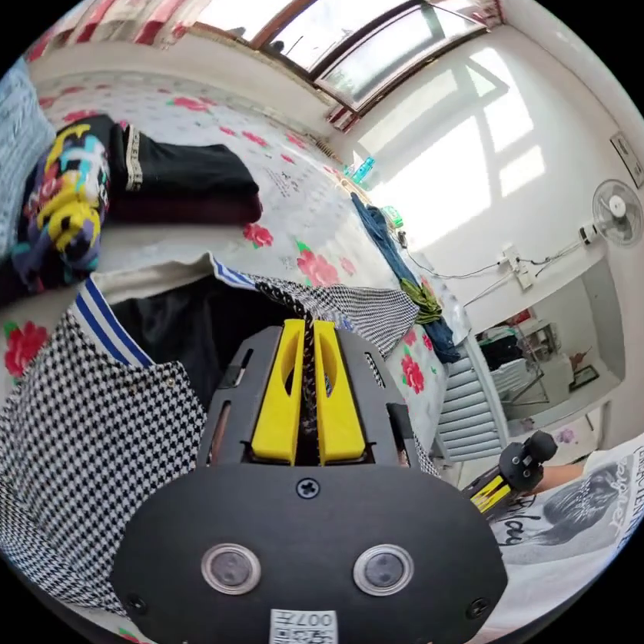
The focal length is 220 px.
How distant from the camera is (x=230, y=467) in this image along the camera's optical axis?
49 mm

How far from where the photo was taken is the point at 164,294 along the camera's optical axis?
0.226 m

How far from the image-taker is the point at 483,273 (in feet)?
4.382

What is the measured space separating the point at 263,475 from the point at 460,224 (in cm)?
184.0

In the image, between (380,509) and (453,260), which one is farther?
(453,260)

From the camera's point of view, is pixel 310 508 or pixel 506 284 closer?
pixel 310 508

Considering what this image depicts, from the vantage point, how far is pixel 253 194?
0.335m

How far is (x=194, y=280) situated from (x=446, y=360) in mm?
830

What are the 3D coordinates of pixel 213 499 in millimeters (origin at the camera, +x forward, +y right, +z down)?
(40, -28, 46)

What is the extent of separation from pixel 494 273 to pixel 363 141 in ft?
5.097

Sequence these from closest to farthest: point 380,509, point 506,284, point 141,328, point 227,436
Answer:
point 380,509 < point 227,436 < point 141,328 < point 506,284

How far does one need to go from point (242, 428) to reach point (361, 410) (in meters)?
0.042

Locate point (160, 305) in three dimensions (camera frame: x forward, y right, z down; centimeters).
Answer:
(21.6, -19.4, -2.0)

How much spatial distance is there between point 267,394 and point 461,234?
1.801m

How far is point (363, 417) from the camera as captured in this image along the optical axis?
72 millimetres

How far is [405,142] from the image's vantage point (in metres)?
1.328

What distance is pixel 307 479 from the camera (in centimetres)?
4.9

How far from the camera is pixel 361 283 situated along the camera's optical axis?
58.6 centimetres

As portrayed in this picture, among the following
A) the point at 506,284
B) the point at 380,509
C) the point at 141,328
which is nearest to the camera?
the point at 380,509

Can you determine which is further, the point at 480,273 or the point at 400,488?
the point at 480,273

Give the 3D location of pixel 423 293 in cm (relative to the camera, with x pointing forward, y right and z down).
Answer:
(89.5, 44.8, -12.6)

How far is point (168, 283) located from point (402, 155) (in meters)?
1.945

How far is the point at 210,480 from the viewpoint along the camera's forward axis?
45mm
